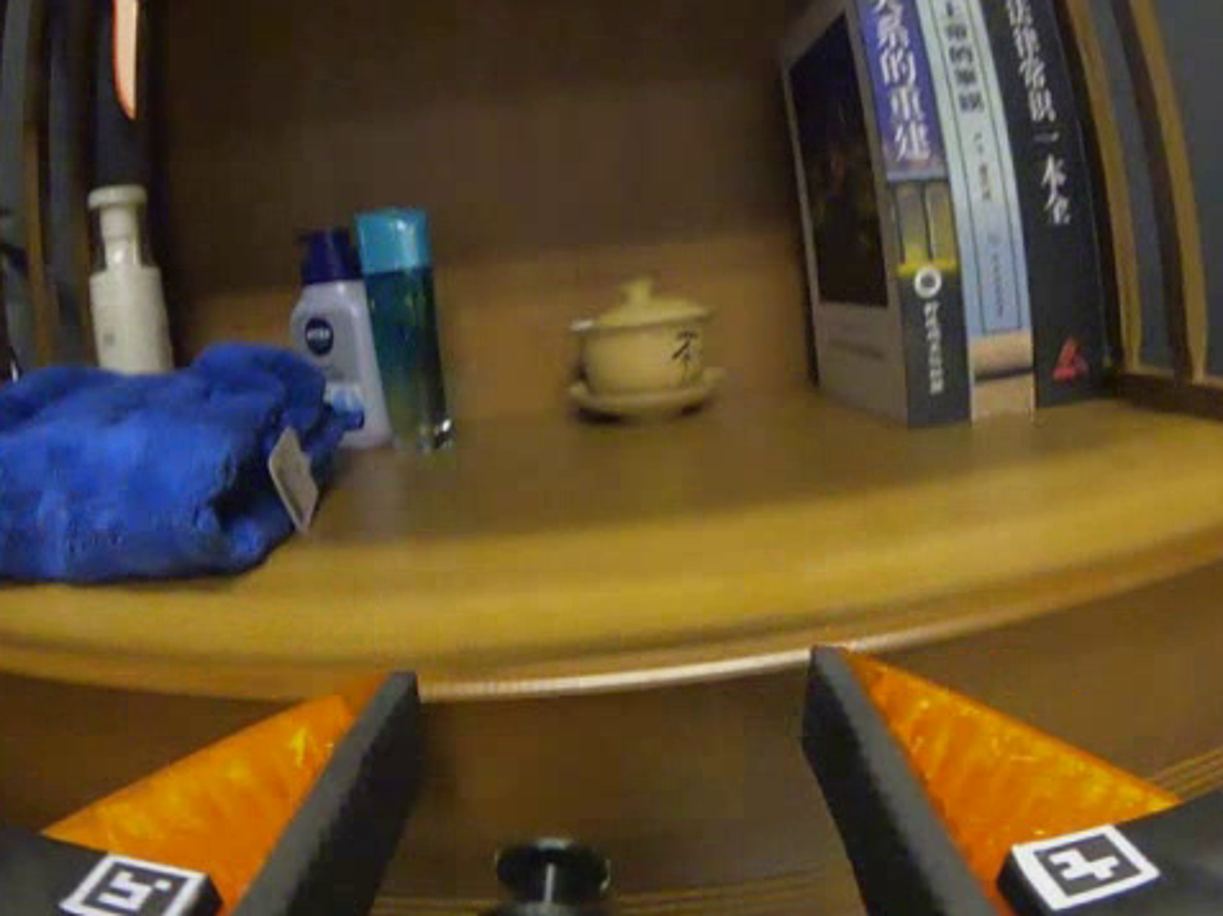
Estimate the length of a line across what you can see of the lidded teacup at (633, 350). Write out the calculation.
True size ≈ 7.4 cm
Edge pixels: (573, 350), (703, 350)
Size in the image = 703 − 573 = 130 px
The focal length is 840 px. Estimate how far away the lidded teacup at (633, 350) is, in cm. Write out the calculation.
Distance = focal length × true size / size in the image = 840 × 7.4 / 130 = 47.8 cm
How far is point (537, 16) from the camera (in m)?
0.54
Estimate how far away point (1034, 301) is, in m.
0.35
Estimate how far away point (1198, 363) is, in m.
0.29
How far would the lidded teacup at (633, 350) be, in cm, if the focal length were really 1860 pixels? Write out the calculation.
Distance = focal length × true size / size in the image = 1860 × 7.4 / 130 = 105.9 cm
